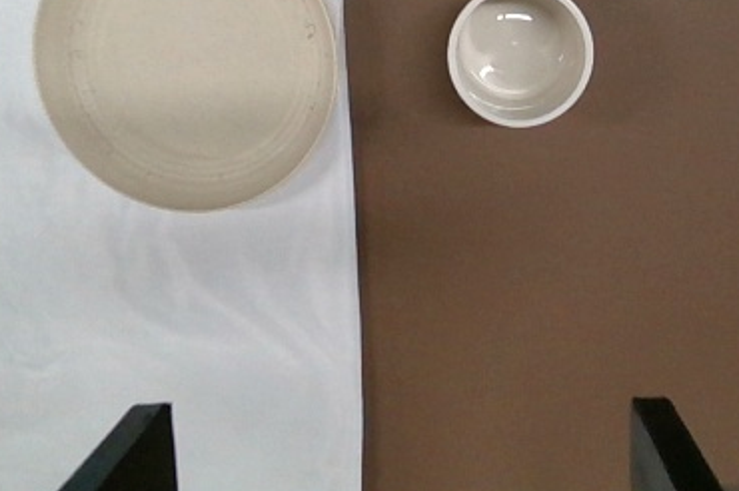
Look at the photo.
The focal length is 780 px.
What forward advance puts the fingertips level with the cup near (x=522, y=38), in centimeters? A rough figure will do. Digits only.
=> 43
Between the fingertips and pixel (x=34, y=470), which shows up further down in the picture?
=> pixel (x=34, y=470)
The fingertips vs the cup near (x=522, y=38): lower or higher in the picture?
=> lower
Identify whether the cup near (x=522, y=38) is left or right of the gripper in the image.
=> right
